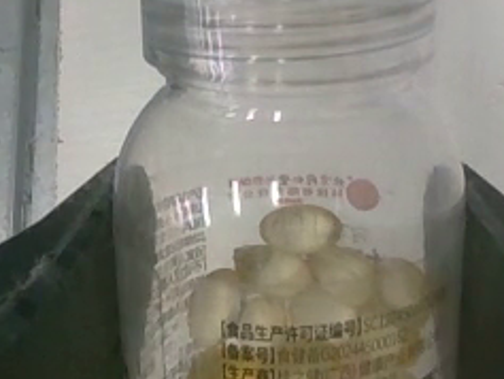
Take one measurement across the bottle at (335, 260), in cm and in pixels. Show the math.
Real size ≈ 4.7 cm
Edge pixels: (118, 260), (460, 260)
Apparent size = 460 − 118 = 342 px
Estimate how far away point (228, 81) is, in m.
0.098
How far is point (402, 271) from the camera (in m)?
0.103
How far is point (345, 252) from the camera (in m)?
0.100
